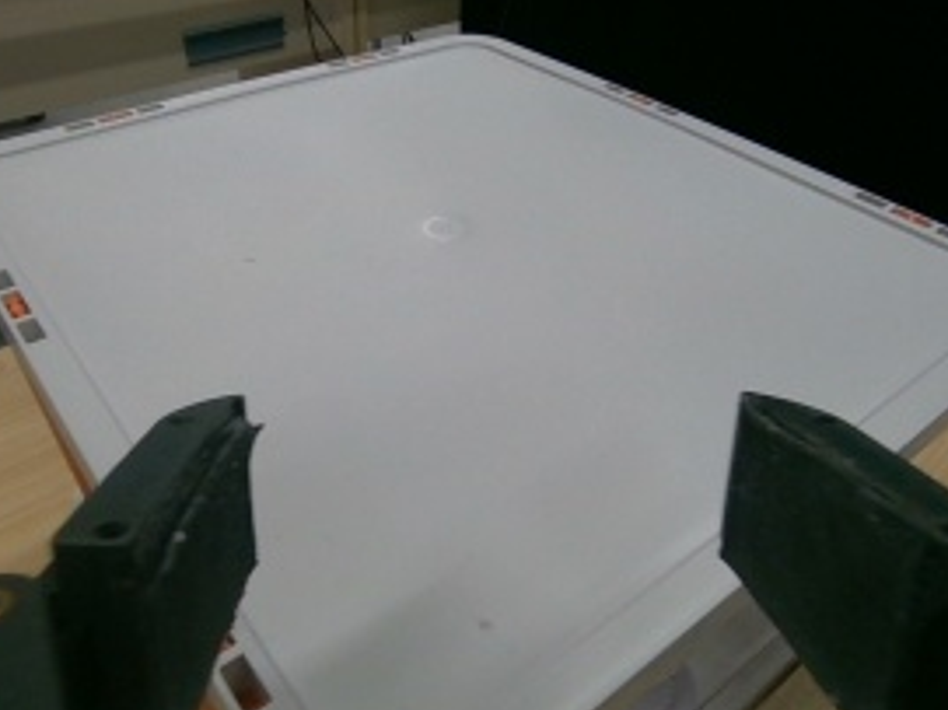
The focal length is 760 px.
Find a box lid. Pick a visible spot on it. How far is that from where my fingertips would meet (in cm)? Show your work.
Where the fingertips would meet: pixel (474, 453), depth ≈ 11.4 cm
Box lid: pixel (456, 334), depth ≈ 18.7 cm
Ahead = object depth - fingertip depth = 18.7 - 11.4 = 7.3 cm
Right of the fingertips ≈ 0.2 cm
Down from the fingertips ≈ -2.4 cm
Straight-line distance = √(ahead² + right² + down²) = √(7.3² + 0.2² + (-2.4)²) = 7.7 cm
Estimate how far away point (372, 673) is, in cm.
12.3
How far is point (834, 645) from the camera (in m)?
0.077
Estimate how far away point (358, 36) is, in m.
1.562
